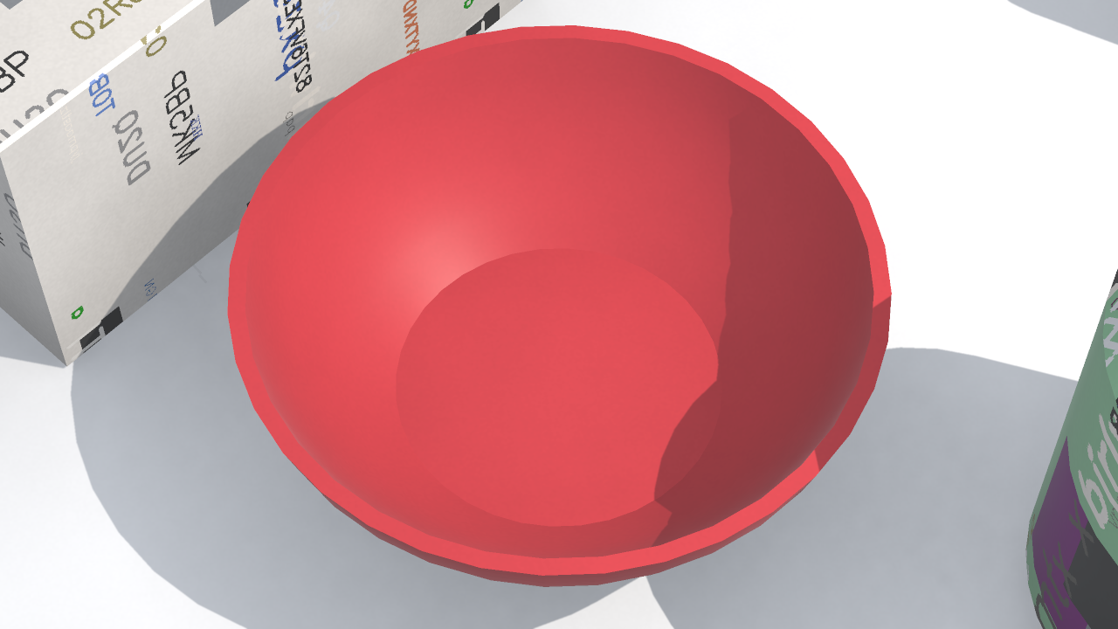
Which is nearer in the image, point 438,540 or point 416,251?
point 438,540

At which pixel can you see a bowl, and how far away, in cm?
[559, 304], 44.1 cm

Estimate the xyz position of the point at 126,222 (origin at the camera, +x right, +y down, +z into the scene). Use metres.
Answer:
(-0.077, -0.016, 0.423)

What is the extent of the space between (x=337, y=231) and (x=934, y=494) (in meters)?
0.117

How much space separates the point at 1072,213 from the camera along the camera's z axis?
45.8 centimetres

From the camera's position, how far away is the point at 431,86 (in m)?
0.434

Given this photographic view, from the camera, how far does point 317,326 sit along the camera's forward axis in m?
0.424

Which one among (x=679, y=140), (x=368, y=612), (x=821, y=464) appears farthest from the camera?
(x=679, y=140)

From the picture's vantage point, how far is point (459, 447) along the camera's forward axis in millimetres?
424

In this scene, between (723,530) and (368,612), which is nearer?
(723,530)

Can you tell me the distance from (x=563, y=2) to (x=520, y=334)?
8.4cm

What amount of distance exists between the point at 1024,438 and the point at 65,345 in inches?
6.88

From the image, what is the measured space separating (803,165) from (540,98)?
0.052 metres

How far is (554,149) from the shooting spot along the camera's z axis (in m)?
0.445

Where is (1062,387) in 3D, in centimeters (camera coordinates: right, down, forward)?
(9.2, 1.3, 43.6)

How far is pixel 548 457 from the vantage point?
1.388 feet

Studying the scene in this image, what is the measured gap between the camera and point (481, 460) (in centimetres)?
42.3

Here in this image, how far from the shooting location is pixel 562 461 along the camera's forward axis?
16.64 inches
